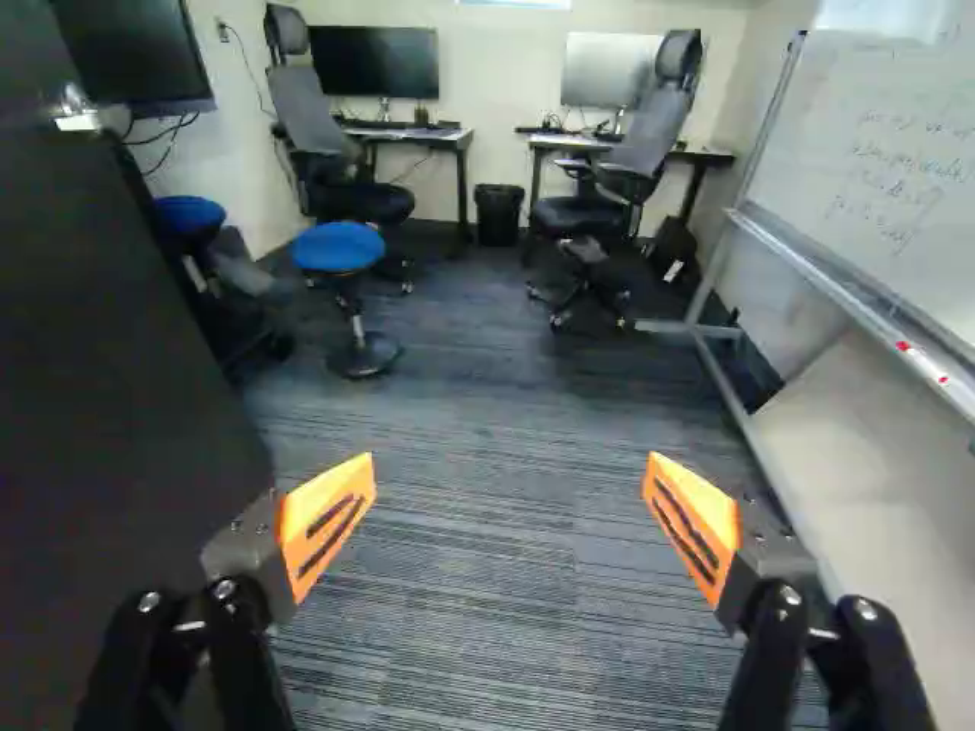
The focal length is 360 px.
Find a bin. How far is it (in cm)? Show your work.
Location: (498, 213)
Endpoints: (477, 214), (518, 217)
Apparent span = √((518 - 477)² + (217 - 214)²) = 41 px
Physical span ≈ 31.9 cm
Distance = focal length · physical span / apparent span = 360 · 31.9 / 41 = 280.1 cm
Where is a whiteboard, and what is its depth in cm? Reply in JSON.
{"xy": [899, 166], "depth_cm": 81.4}
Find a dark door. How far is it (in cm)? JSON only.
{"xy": [115, 411], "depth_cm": 56.4}
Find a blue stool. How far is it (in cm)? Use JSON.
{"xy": [337, 245], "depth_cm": 131.3}
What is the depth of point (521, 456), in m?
1.32
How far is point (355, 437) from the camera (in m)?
1.34
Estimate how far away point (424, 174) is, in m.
2.88
